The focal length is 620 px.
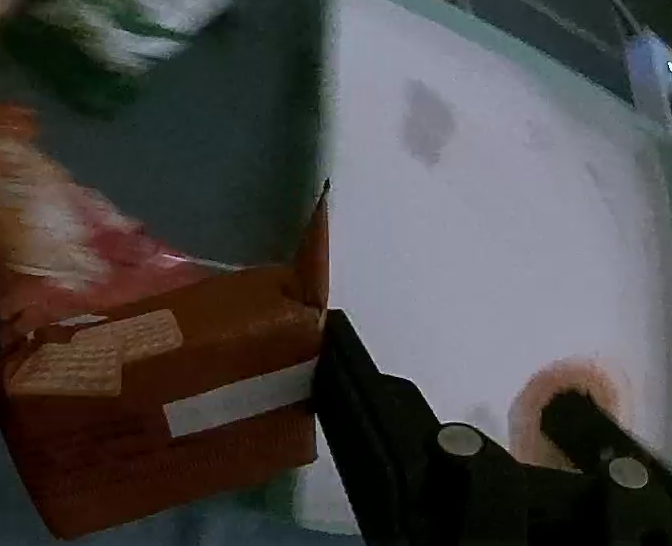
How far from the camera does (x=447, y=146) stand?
28.5 cm

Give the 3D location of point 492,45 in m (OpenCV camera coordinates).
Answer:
(0.093, -0.119, 0.317)

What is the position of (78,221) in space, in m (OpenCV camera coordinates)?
(-0.071, -0.013, 0.159)

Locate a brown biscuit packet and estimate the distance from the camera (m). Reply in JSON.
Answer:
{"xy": [166, 406], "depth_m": 0.098}

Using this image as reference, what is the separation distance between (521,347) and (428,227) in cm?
7.5

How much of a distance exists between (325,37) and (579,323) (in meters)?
0.195

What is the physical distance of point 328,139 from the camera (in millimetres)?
248

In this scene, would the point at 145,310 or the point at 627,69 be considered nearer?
the point at 145,310

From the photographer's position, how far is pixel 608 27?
17.68 inches

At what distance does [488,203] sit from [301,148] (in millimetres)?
101

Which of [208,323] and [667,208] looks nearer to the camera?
[208,323]

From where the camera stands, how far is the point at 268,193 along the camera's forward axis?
0.758ft

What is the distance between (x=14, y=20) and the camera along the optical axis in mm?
189

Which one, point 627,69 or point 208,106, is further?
point 627,69

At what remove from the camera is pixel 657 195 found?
0.396m

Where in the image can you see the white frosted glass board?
(504,158)

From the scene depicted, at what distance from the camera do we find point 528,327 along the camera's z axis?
285 mm

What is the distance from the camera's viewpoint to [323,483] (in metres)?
0.210

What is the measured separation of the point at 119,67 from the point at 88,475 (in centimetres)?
16.1
